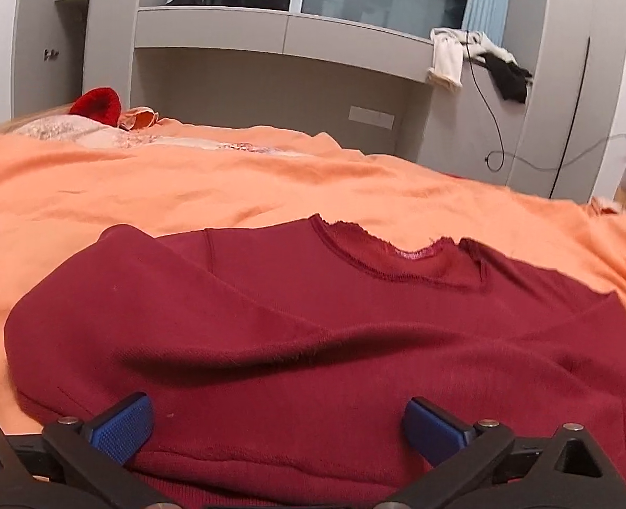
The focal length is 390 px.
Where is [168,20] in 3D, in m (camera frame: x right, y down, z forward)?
(-0.624, -1.096, 1.481)

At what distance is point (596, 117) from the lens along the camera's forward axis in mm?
1550

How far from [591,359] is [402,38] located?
1.650 meters

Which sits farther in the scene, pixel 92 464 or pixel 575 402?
pixel 575 402

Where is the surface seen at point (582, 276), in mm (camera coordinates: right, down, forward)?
(333, 14, 402)

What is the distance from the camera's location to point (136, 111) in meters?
1.126

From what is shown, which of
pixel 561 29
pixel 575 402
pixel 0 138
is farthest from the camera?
pixel 561 29

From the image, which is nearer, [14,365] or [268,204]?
[14,365]

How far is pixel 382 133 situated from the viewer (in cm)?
217.6

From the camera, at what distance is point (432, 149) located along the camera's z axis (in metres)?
1.709

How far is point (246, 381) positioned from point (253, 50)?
5.614 feet

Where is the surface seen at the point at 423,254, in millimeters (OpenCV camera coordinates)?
(98, -2, 341)

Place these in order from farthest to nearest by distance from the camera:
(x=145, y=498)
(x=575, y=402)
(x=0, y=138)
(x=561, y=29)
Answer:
1. (x=561, y=29)
2. (x=0, y=138)
3. (x=575, y=402)
4. (x=145, y=498)

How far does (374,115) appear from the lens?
2135mm

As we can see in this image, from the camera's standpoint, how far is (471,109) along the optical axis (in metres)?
1.615

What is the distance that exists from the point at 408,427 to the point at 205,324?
0.354 feet

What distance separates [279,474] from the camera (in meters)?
0.121

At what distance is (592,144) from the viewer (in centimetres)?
160.8

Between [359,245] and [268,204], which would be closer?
[359,245]

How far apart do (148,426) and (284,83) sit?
7.186 feet

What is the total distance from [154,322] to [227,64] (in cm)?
217.4

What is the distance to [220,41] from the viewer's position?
60.51 inches

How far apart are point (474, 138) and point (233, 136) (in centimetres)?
116.4
